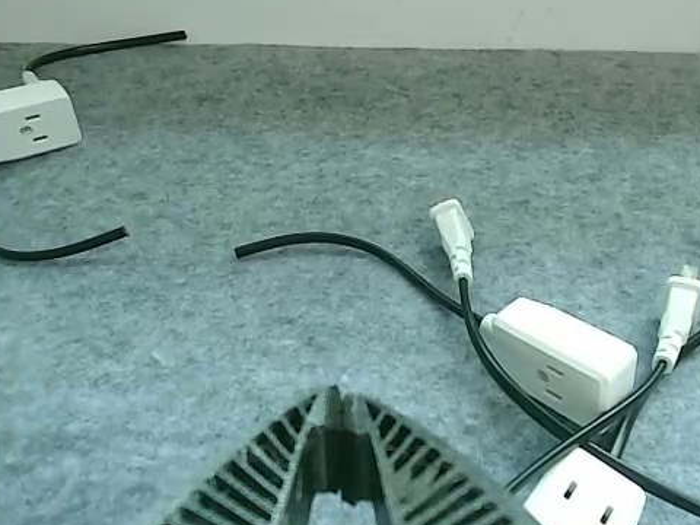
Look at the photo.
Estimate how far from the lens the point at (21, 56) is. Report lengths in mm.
434
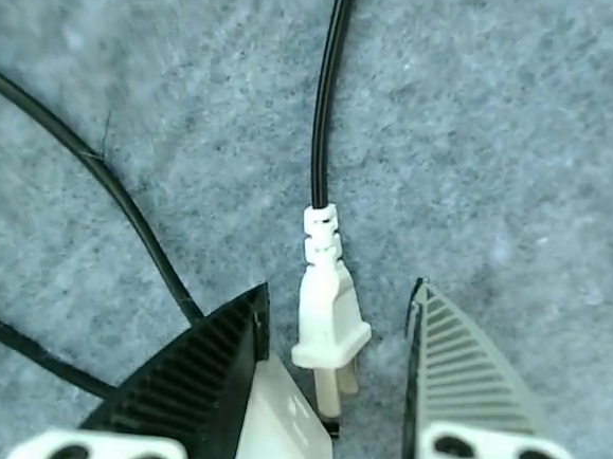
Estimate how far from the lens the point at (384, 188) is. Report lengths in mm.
121
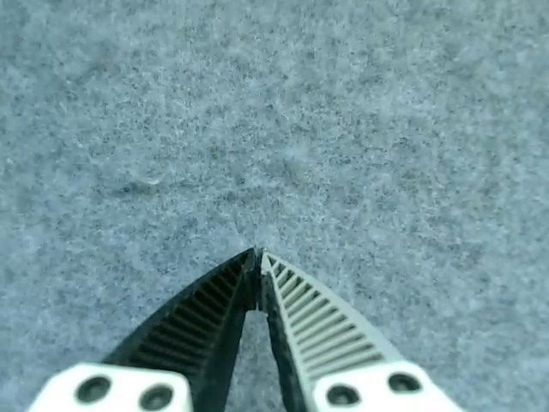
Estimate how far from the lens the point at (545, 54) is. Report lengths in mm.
136
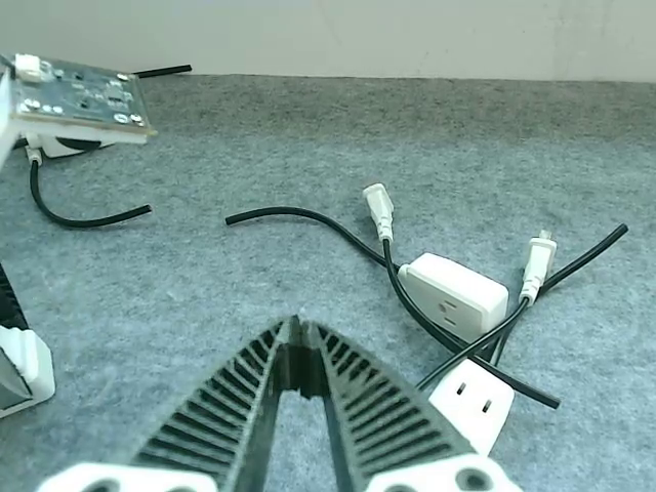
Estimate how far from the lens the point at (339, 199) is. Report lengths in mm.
302
